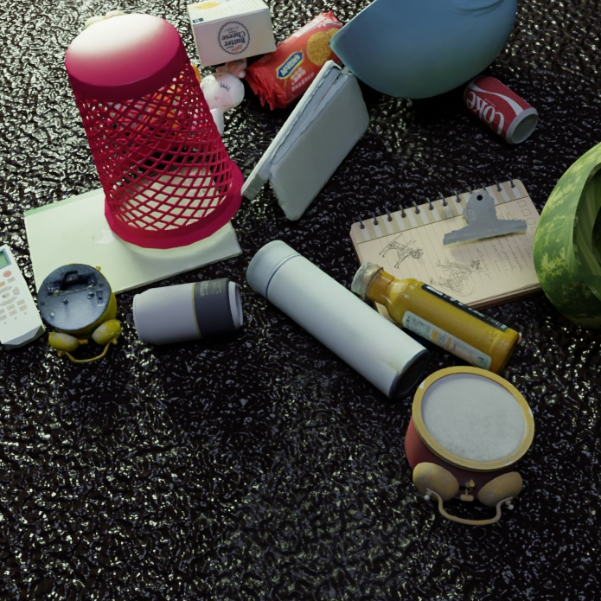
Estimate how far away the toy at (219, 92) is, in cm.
107.6
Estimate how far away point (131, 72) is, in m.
1.044
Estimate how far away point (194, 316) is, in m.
0.873
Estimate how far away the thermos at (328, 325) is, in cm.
88.4
